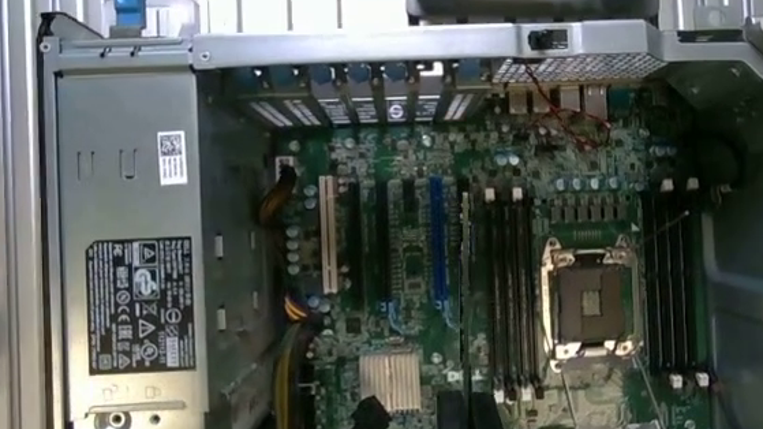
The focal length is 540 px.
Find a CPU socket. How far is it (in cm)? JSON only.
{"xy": [591, 320], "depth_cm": 41.3}
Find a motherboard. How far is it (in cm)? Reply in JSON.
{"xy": [502, 253], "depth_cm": 41.1}
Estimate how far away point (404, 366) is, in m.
0.400
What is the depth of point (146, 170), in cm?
25.7
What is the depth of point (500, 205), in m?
0.410
